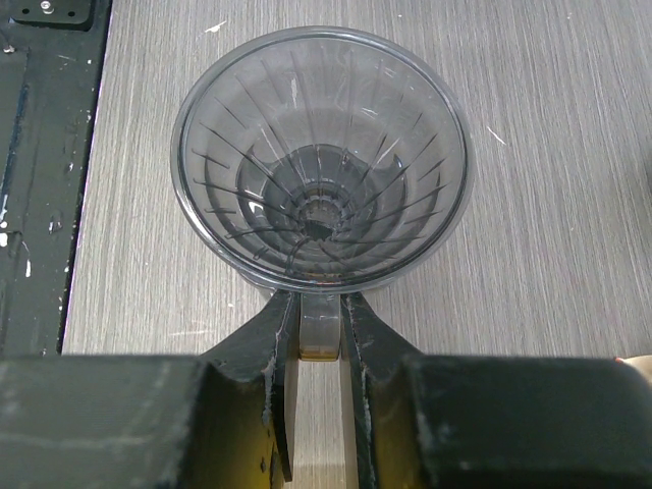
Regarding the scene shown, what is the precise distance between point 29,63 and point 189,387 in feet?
1.484

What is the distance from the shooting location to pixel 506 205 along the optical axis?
0.367 meters

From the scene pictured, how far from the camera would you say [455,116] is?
145mm

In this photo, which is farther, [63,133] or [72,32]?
[72,32]

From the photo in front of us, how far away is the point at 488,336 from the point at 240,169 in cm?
26.4

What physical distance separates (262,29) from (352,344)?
1.281 ft

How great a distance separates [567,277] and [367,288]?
307 millimetres

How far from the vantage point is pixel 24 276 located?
1.038 feet

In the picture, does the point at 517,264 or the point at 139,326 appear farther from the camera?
the point at 517,264

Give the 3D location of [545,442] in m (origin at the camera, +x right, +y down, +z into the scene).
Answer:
(0.017, 0.015, 0.030)

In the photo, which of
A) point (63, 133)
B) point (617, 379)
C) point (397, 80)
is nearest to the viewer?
point (617, 379)

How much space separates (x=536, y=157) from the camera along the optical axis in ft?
1.251

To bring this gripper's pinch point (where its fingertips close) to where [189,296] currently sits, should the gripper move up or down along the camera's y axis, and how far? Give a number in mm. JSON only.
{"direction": "down", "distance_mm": 25}

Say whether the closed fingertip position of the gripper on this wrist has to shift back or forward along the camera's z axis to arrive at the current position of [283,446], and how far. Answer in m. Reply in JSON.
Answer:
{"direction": "back", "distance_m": 0.070}

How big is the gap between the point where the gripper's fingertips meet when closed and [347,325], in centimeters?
4.9

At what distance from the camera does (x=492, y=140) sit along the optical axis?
38.2 cm

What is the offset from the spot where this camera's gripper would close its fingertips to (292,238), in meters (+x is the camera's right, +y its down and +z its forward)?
(-0.013, -0.020, 0.030)

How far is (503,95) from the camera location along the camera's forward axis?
39.6cm

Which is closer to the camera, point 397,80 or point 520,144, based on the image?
point 397,80

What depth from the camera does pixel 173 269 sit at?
328 millimetres

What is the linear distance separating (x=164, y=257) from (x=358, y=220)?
0.685ft

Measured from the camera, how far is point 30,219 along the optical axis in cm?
32.8

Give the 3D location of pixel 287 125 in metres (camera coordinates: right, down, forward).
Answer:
(-0.018, -0.053, 0.177)

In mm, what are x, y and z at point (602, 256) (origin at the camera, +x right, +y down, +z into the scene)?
(252, 11, 362)

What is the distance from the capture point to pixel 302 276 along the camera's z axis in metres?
0.124

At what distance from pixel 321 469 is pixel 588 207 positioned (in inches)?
13.08

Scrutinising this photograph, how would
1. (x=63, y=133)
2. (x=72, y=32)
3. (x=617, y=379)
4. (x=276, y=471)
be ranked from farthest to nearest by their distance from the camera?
(x=72, y=32) > (x=63, y=133) > (x=276, y=471) > (x=617, y=379)
